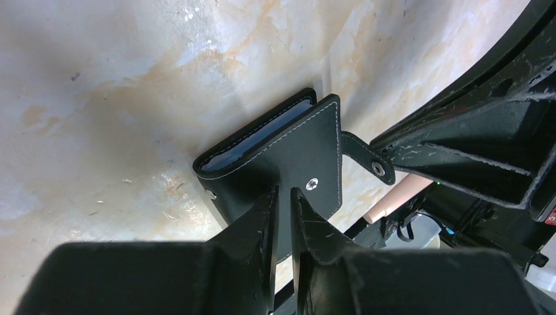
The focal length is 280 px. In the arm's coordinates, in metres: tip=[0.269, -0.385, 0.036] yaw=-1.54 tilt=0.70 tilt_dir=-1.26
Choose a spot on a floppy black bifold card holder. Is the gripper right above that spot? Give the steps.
Floppy black bifold card holder: at (282, 152)
Going straight down, the gripper lands at: (280, 191)
Offset right in the image: about 0.003 m
Offset up in the image: about 0.025 m
Image right, in the arm's axes = (cos(yaw), sin(yaw)) = (cos(-1.54), sin(-1.54)) = (0.031, -1.000)
Image up, in the arm's axes = (-sin(yaw), cos(yaw)) = (1.000, 0.031)
Move = offset right * image right + offset up * image up = 0.003 * (0.031, -1.000) + 0.025 * (1.000, 0.031) = (0.025, -0.002) m
New position = tip + move = (0.269, -0.385) + (0.025, -0.002) = (0.294, -0.387) m
Length of the move = sqrt(0.025^2 + (-0.002)^2) = 0.025 m
Lined up (within 0.02 m)? 0.025 >= 0.02, so no
